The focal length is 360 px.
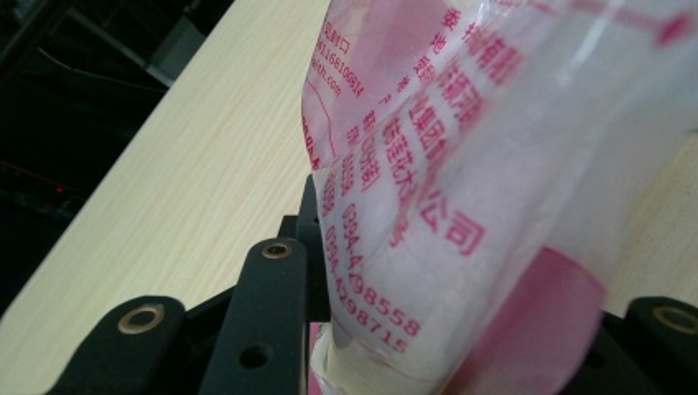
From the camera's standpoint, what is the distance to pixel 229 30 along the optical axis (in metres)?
0.416

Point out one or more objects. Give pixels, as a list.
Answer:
- bag [460,165]

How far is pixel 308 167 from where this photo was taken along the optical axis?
0.231m

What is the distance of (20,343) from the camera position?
36.9 centimetres

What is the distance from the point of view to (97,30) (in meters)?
1.285

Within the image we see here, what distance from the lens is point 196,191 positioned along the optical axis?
29.7cm

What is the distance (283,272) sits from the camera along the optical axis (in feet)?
0.237

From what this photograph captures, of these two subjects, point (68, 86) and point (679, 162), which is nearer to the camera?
point (679, 162)

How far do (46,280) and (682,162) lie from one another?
0.548m

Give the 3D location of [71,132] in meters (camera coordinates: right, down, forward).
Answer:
(-1.112, -0.263, 1.419)

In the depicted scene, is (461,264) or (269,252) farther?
(269,252)

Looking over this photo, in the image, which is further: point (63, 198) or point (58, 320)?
point (63, 198)

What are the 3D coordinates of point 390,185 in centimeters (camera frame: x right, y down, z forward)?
(0.8, -0.2, 6.7)

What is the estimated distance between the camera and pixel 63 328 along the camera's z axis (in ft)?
1.083

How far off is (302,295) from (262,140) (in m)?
0.226

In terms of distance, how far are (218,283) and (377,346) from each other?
0.192 meters

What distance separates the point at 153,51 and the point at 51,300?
1367 millimetres

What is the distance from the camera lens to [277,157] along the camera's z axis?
255mm
